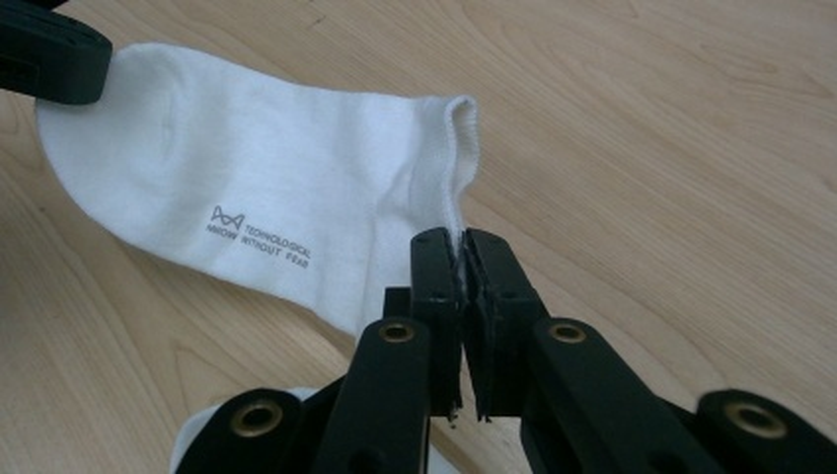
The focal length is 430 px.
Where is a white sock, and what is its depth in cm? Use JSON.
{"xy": [275, 182], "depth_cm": 16.1}
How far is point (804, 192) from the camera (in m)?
0.179
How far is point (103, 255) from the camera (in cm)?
19.7
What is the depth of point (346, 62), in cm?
24.5
